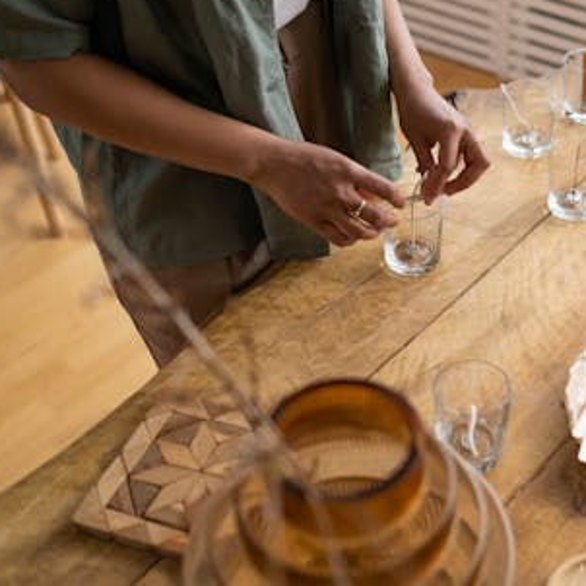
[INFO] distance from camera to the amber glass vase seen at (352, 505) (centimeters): 105
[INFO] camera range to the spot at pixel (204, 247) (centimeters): 178
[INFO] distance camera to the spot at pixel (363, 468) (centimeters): 114
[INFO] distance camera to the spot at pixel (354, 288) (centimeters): 172
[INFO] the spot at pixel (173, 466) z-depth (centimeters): 150
